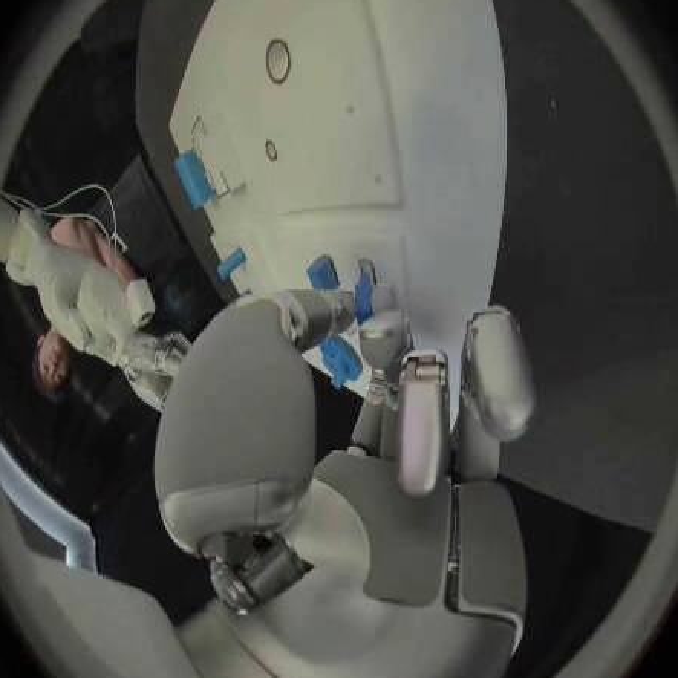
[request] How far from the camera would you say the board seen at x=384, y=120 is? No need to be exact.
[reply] Approximately 79 mm.
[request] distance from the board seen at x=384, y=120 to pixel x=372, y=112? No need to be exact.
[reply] About 7 mm.
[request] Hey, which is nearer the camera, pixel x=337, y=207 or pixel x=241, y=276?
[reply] Pixel x=337, y=207, by the look of it.
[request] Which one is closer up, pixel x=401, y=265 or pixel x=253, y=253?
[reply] It's pixel x=401, y=265.
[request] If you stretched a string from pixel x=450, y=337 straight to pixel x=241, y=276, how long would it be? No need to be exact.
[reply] 295 mm or so.
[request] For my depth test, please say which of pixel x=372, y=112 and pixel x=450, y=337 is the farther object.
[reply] It's pixel x=450, y=337.
